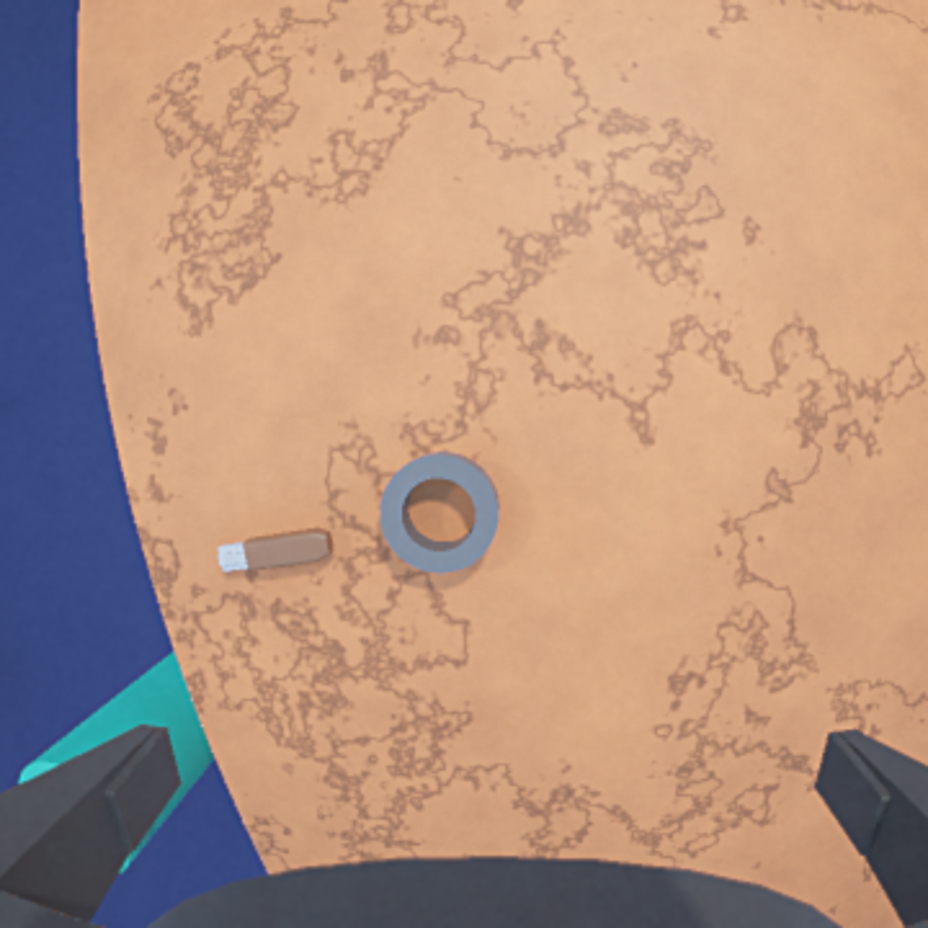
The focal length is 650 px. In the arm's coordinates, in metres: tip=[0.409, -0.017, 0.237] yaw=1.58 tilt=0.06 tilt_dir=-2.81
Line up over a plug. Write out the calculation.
Plug: pixel (277, 550)
Spot straight below the gripper: (508, 524)
Offset right in the image ≈ -0.105 m
Offset up in the image ≈ -0.012 m
Image right, in the arm's axes = (cos(yaw), sin(yaw)) = (cos(1.58), sin(1.58)) = (-0.009, 1.000)
Image up, in the arm's axes = (-sin(yaw), cos(yaw)) = (-1.000, -0.009)
Move = offset right × image right + offset up × image up = -0.105 × (-0.009, 1.000) + (-0.012) × (-1.000, -0.009) = (0.013, -0.105) m
New position = tip + move = (0.409, -0.017) + (0.013, -0.105) = (0.422, -0.122) m
Distance to move = √(0.013² + (-0.105)²) = 0.106 m
Lined up before the move (within 0.02 m)? 0.106 ≥ 0.02, so no
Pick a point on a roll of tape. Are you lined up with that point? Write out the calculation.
Roll of tape: pixel (413, 537)
Spot straight below the gripper: (508, 524)
Offset right in the image ≈ -0.041 m
Offset up in the image ≈ -0.004 m
Image right, in the arm's axes = (cos(yaw), sin(yaw)) = (cos(1.58), sin(1.58)) = (-0.009, 1.000)
Image up, in the arm's axes = (-sin(yaw), cos(yaw)) = (-1.000, -0.009)
Move = offset right × image right + offset up × image up = -0.041 × (-0.009, 1.000) + (-0.004) × (-1.000, -0.009) = (0.004, -0.041) m
New position = tip + move = (0.409, -0.017) + (0.004, -0.041) = (0.413, -0.058) m
Distance to move = √(0.004² + (-0.041)²) = 0.041 m
Lined up (within 0.02 m)? 0.041 ≥ 0.02, so no
